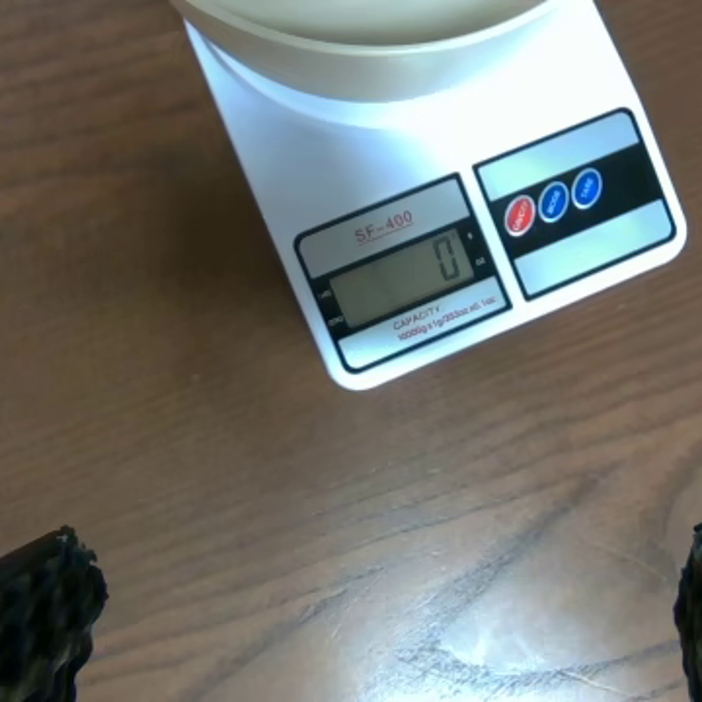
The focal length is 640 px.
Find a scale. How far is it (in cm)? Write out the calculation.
Location: (468, 203)
Edges: (263, 214), (622, 65)
Span in the image = √((622 − 263)² + (214 − 65)²) = 389 px
Real span ≈ 14.9 cm
Depth = focal length × real span / span in the image = 640 × 14.9 / 389 = 24.5 cm
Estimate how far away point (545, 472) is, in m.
0.25
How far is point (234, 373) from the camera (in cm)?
24.5
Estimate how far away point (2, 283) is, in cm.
24.4
